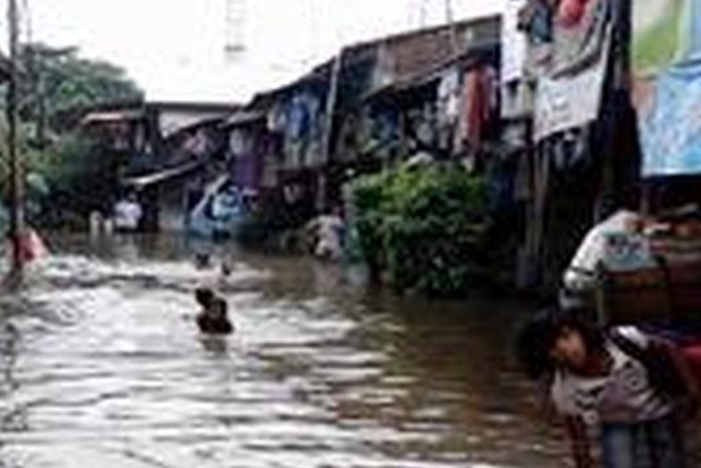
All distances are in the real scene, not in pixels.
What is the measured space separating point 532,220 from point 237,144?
32.8m

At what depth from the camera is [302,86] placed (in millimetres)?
46091

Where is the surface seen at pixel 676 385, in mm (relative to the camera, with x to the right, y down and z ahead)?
(1360, 632, 7849)

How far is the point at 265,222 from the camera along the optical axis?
53.1 metres

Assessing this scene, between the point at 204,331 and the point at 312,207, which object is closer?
the point at 204,331

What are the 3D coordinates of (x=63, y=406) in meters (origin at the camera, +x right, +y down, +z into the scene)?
(-1.98, 1.19, 12.84)

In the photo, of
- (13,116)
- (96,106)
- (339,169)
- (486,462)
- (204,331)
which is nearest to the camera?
(486,462)

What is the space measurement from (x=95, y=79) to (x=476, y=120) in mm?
54666

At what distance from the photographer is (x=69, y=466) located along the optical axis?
10.1 metres

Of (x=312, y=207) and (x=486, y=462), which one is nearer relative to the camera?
(x=486, y=462)

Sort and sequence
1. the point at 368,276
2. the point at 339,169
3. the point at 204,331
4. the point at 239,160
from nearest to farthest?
1. the point at 204,331
2. the point at 368,276
3. the point at 339,169
4. the point at 239,160

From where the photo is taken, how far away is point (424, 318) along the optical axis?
2194 centimetres

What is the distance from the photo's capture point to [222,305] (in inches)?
746

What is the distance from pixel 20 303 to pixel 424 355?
862 centimetres

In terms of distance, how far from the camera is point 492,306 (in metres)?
23.6

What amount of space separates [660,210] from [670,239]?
4648mm

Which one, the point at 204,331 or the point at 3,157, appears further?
the point at 3,157

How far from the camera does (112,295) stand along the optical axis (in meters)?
26.4

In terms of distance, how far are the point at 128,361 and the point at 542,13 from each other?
7.86 m

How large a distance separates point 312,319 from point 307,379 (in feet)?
22.3

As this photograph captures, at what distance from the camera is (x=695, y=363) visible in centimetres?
793

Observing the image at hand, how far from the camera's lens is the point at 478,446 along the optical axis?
37.4 feet

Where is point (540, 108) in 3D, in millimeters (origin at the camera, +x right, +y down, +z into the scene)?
(2216, -1458, 21802)
